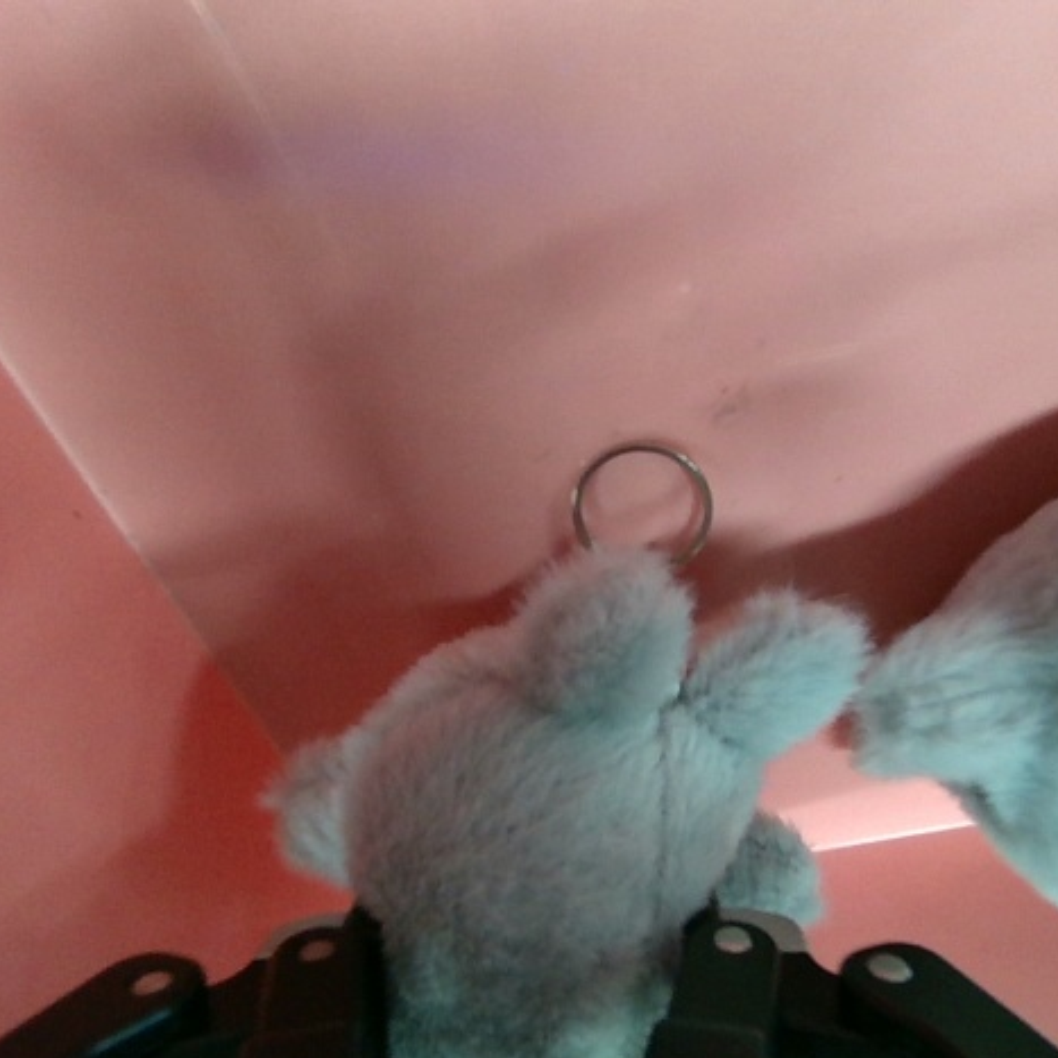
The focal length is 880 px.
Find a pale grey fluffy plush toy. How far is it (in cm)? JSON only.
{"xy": [540, 805], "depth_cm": 11.4}
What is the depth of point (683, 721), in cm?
12.2
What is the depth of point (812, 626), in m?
0.125
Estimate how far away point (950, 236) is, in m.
0.129
